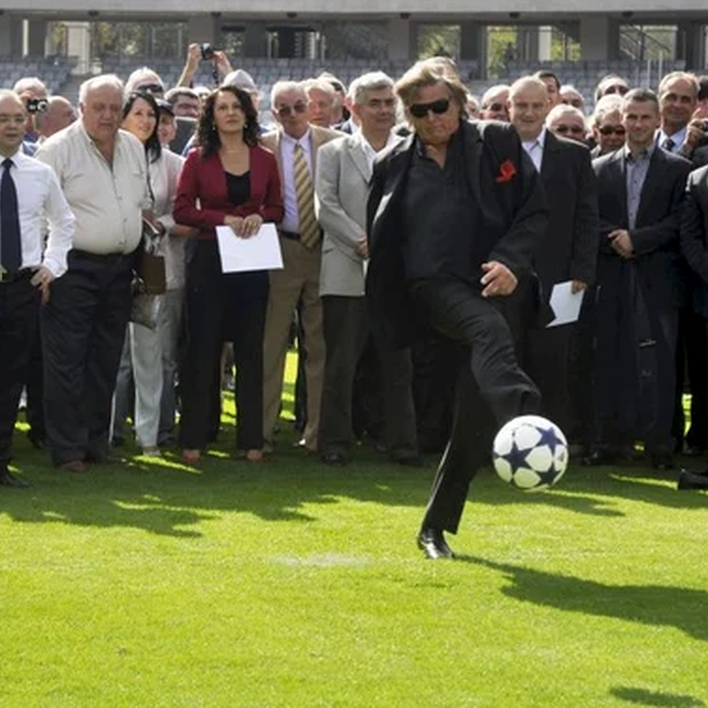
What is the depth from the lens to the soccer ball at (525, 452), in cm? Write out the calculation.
Edge pixels: (491, 452), (568, 452)
Physical span parallel to the image plane ≈ 29.7 cm
Apparent span = 568 - 491 = 77 px
Focal length ≈ 2120 px
Distance = focal length · physical span / apparent span = 2120 · 29.7 / 77 = 817.7 cm
